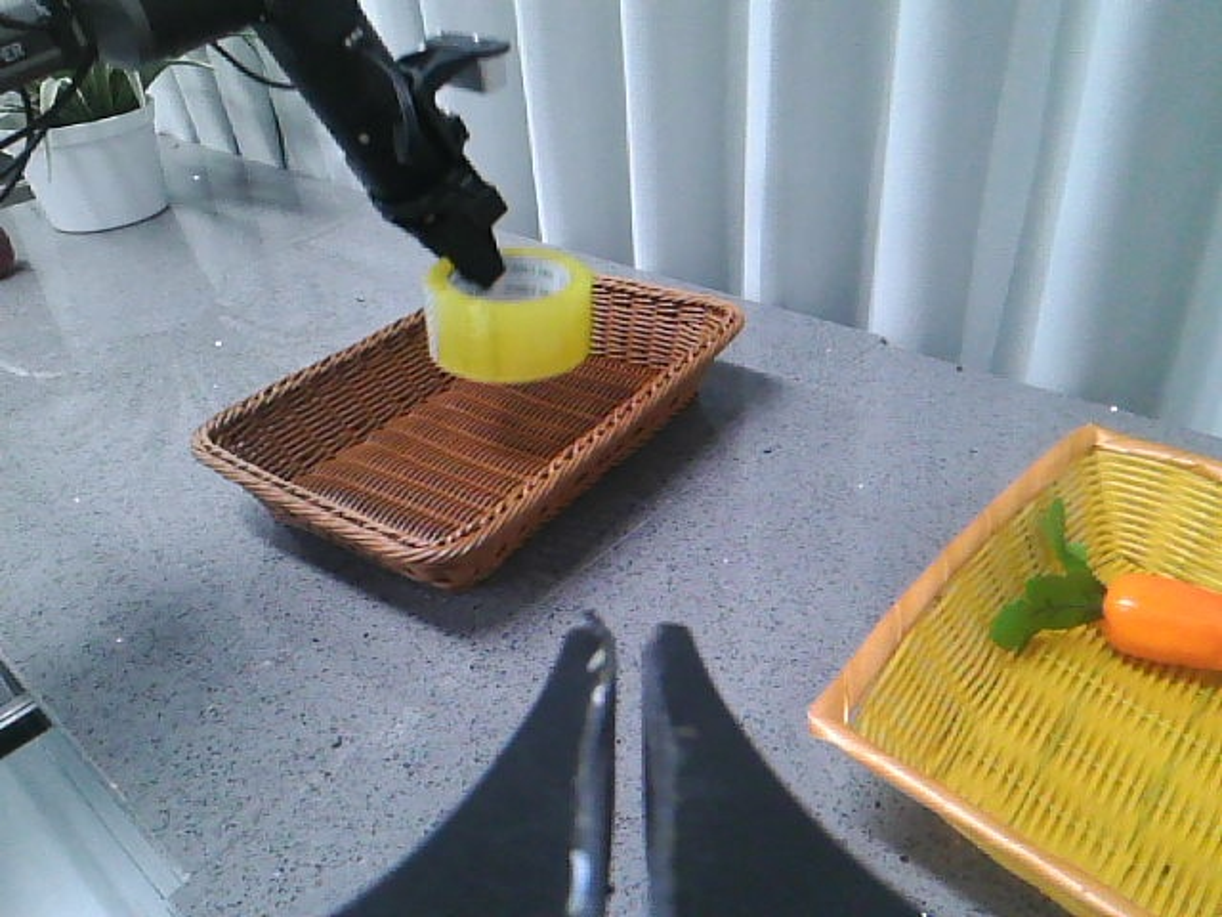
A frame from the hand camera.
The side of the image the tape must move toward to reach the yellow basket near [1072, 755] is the right.
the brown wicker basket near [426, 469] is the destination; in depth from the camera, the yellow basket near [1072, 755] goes farther
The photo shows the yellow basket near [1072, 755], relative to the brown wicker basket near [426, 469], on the right.
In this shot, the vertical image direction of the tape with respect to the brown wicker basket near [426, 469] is up.
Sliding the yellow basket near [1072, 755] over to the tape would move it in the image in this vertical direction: up.
